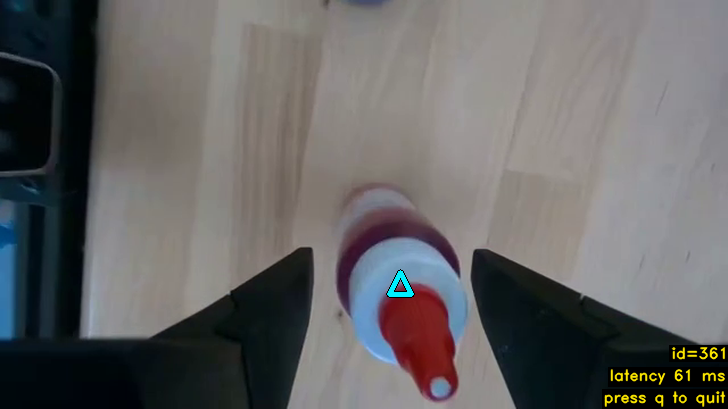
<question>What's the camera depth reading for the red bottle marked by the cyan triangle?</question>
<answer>3.1 in</answer>
